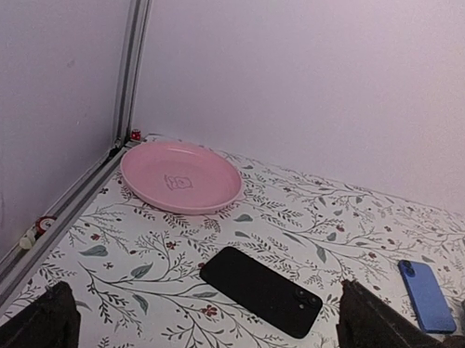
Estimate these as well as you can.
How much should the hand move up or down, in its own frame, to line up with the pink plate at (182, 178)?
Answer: Shift 0.192 m down.
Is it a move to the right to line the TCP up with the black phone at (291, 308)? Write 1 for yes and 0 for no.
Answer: 1
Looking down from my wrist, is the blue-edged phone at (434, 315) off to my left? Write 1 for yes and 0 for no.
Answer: 0
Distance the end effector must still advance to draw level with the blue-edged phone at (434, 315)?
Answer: I'd say 0.125 m.
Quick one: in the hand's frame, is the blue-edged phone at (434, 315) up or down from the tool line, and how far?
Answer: Go 0.270 m down.
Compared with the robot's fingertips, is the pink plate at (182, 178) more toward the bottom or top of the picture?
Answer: The pink plate at (182, 178) is nearer the top of the picture than the robot's fingertips.
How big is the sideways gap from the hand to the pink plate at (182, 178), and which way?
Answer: For the pink plate: 0.043 m left.
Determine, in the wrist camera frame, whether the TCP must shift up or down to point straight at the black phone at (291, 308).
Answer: Nudge it down.
